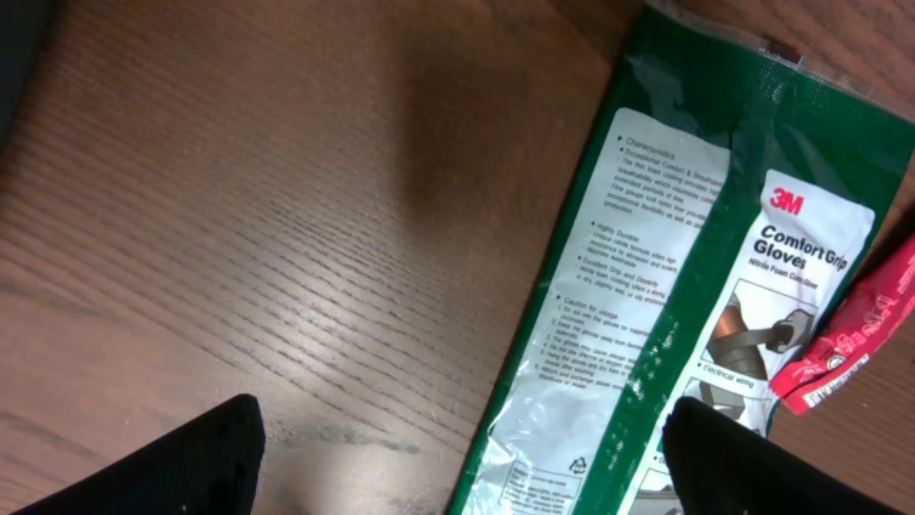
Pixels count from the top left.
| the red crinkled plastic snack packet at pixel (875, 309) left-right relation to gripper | right |
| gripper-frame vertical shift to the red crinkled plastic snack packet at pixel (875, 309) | down: 37 mm |
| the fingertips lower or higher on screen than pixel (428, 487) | higher |
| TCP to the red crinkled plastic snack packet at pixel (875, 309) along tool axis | 101 mm |
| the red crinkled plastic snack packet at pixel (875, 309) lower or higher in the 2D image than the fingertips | higher |
